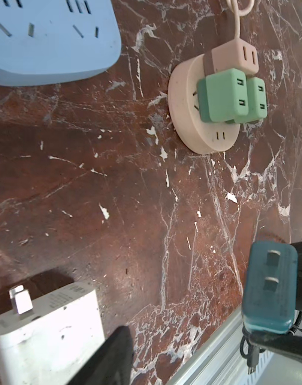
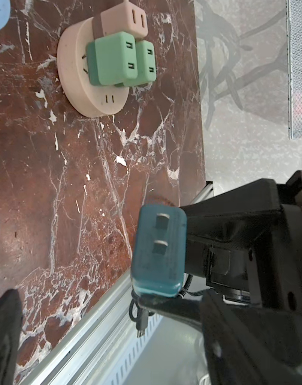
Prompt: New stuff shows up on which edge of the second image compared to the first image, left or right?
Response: right

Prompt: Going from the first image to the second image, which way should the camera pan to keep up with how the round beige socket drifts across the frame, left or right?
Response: left

